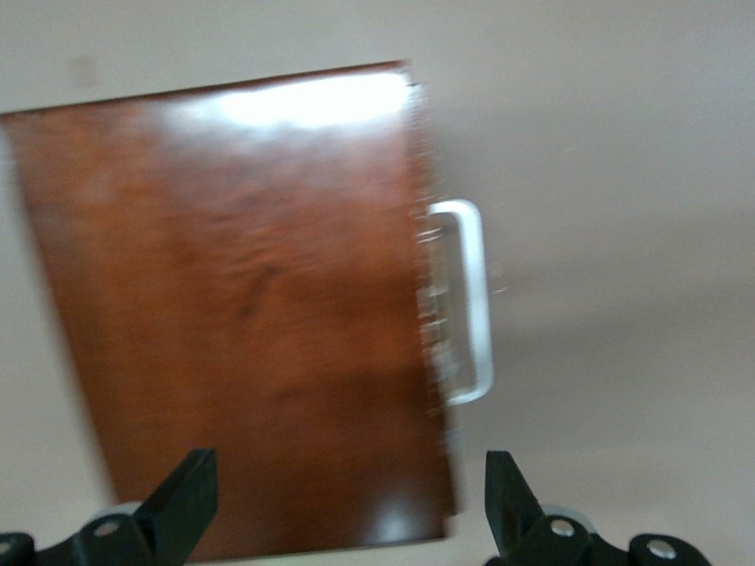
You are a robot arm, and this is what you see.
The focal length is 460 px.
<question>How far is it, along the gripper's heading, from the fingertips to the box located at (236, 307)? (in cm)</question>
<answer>14.7</answer>
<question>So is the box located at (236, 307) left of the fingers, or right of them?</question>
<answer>left</answer>
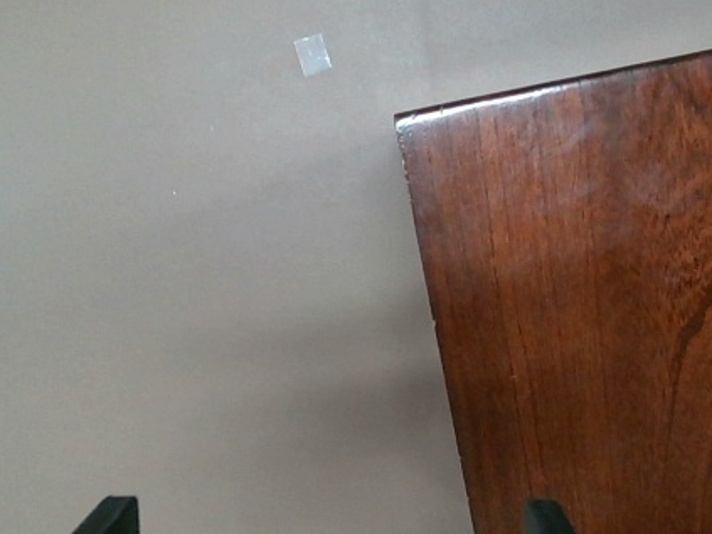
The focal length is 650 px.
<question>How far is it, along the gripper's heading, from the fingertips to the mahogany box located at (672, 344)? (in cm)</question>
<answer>18.7</answer>
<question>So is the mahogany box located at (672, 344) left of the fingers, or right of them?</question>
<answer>right</answer>
